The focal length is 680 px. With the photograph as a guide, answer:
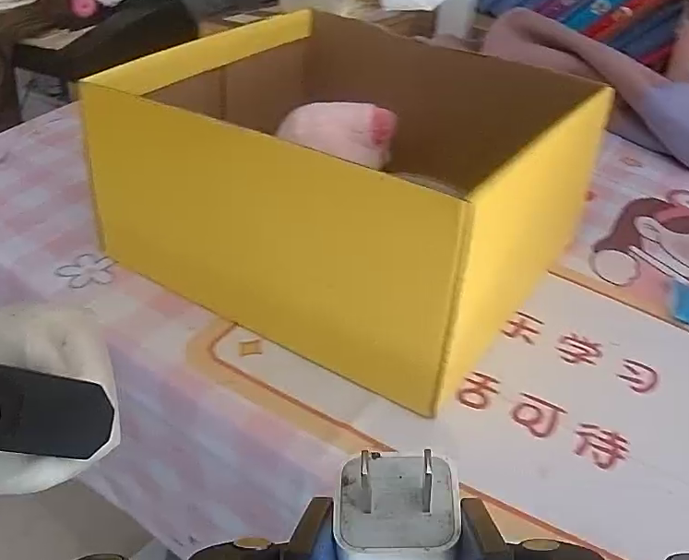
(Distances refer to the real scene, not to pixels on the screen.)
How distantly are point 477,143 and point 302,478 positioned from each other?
0.274 metres

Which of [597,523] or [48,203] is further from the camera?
[48,203]

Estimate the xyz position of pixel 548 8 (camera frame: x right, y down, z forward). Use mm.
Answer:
(247, -344, 788)

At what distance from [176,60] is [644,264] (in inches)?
13.41

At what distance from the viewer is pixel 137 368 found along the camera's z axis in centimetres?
34.8

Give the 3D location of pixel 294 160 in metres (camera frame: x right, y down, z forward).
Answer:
(-0.021, -0.051, 0.290)

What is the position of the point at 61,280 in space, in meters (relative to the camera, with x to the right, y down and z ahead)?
(-0.174, -0.002, 0.400)

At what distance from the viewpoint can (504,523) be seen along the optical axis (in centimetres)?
27.5

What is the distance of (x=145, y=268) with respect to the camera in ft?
1.312

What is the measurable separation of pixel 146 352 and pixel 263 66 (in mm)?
234

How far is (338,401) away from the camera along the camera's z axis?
0.331m

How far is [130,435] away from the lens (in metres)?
0.389

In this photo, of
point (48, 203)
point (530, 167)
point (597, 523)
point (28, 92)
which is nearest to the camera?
point (597, 523)

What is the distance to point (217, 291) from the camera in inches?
14.52

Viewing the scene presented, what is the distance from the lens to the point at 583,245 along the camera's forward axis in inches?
18.33

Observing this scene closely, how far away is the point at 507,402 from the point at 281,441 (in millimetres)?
115

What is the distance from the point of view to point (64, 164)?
529 mm

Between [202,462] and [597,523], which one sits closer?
[597,523]

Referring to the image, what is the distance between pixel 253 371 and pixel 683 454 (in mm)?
224

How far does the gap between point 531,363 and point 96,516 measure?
0.971 meters

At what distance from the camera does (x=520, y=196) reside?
0.308m

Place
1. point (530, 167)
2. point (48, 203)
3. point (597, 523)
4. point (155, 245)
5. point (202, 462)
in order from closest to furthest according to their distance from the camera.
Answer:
point (597, 523) → point (530, 167) → point (202, 462) → point (155, 245) → point (48, 203)

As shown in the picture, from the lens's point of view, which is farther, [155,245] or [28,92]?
[28,92]
